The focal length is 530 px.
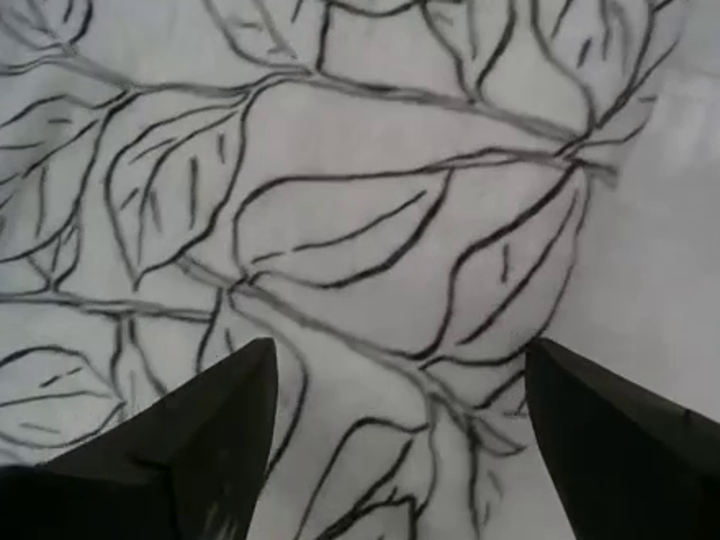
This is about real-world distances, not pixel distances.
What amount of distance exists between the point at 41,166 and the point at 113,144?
0.02 metres

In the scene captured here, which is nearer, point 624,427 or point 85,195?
point 624,427

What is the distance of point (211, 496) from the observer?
7.0cm

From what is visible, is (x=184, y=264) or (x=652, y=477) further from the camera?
(x=184, y=264)

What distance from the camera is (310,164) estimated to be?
0.12 metres

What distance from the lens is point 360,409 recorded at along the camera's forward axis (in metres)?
0.11

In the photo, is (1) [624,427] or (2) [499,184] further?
(2) [499,184]

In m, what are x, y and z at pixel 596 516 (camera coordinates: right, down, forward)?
(0.036, 0.038, 0.081)

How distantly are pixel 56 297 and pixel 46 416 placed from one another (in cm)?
3.3

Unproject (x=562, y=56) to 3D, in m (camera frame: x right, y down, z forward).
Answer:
(0.044, -0.046, 0.115)

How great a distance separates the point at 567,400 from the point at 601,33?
80 millimetres

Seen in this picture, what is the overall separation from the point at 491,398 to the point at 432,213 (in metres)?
0.04

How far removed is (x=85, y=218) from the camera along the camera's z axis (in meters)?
0.13

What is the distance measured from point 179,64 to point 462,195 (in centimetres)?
7.5

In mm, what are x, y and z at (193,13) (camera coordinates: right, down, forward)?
(-40, -62, 127)

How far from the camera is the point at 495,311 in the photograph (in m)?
0.11

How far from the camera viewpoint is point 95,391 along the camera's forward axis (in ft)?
0.44

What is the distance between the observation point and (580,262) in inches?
4.55

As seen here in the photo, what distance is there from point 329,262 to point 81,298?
6.7 cm

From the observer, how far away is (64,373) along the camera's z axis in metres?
0.14

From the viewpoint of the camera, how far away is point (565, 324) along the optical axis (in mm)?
115
